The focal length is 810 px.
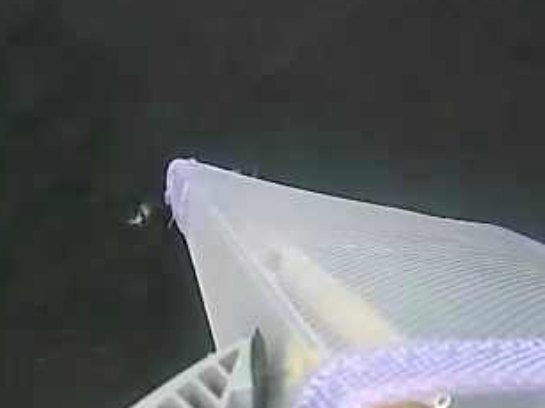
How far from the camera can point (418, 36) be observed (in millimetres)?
332

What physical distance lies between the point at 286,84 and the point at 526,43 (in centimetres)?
10.9

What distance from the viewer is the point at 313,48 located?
0.322m

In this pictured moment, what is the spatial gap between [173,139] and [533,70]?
156mm

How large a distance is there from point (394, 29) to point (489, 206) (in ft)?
0.270

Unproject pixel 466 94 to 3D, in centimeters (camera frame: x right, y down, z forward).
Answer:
(8.0, -4.6, 33.1)

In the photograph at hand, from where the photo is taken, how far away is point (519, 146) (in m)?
0.332

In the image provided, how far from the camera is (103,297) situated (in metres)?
0.288

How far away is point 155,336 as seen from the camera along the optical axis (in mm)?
288

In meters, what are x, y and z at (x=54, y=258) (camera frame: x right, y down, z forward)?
(-0.075, 0.019, 0.287)

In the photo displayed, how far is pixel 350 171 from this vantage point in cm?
31.5

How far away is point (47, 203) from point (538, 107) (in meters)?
0.201

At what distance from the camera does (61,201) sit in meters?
0.291

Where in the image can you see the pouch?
(517, 300)

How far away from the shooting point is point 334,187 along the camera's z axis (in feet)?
1.024
